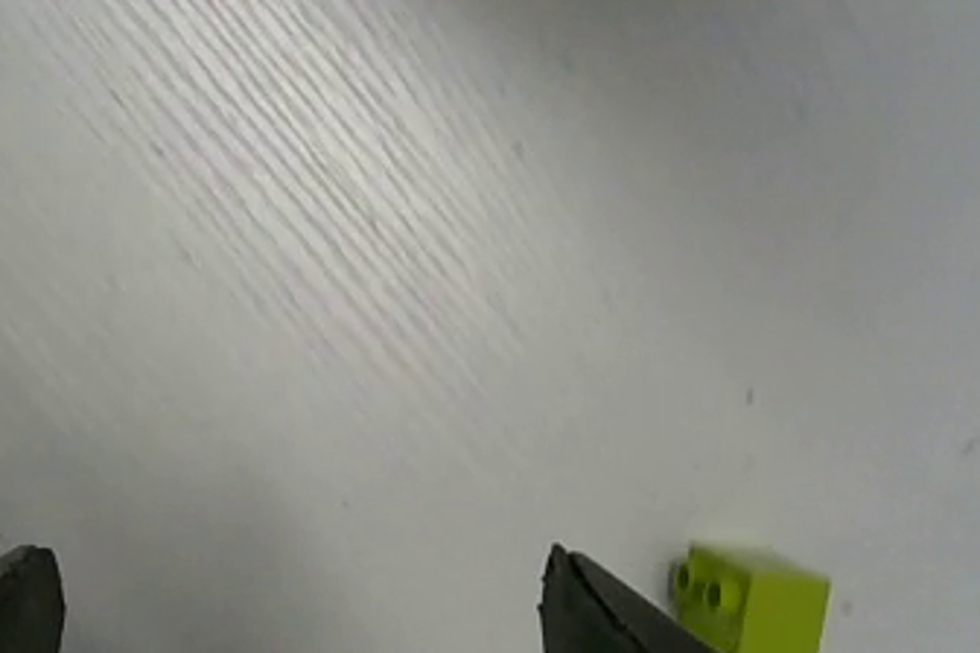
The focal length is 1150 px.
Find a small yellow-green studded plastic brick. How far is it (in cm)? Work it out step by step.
Pixel: (745, 604)
Opposite edges: (673, 567), (817, 638)
Size in pixels = sqrt((817 - 673)**2 + (638 - 567)**2) = 161 px
Physical size ~ 3.8 cm
Distance = focal length * physical size / size in pixels = 1150 * 3.8 / 161 = 27.1 cm
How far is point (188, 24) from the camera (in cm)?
24.5
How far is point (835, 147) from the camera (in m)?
0.27
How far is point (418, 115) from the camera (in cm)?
25.5
